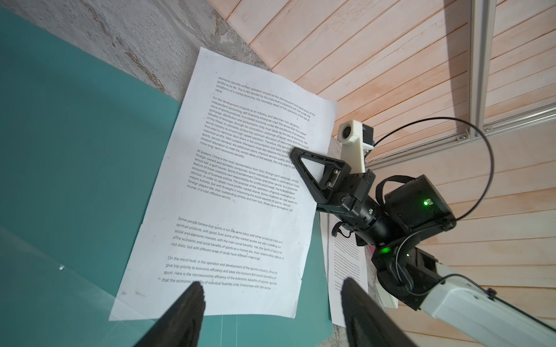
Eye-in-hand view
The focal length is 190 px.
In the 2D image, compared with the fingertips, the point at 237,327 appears lower.
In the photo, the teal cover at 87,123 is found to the left of the gripper.
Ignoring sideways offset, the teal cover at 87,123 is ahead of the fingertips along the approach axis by 12.1 centimeters.
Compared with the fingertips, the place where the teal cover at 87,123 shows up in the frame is higher.
